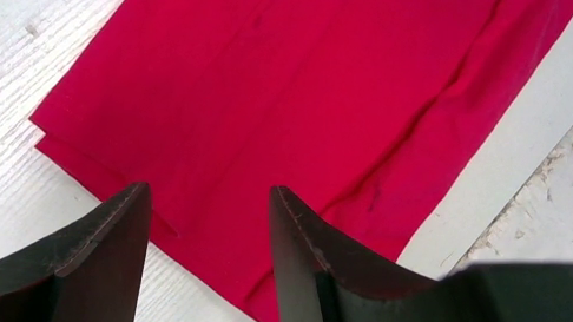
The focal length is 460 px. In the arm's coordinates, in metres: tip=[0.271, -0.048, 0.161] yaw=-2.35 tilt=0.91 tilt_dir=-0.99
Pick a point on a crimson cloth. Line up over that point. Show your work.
Crimson cloth: pixel (355, 7)
Spot straight below the gripper: (157, 167)
Offset right in the image ≈ 0.131 m
Offset up in the image ≈ 0.107 m
Image right, in the arm's axes = (cos(yaw), sin(yaw)) = (cos(-2.35), sin(-2.35)) = (-0.703, -0.711)
Image up, in the arm's axes = (-sin(yaw), cos(yaw)) = (0.711, -0.703)
Move = offset right · image right + offset up · image up = 0.131 · (-0.703, -0.711) + 0.107 · (0.711, -0.703) = (-0.016, -0.168) m
New position = tip + move = (0.271, -0.048) + (-0.016, -0.168) = (0.255, -0.216) m
Distance to move = √((-0.016)² + (-0.168)²) = 0.169 m
Lined up already (within 0.02 m)? 0.169 ≥ 0.02, so no
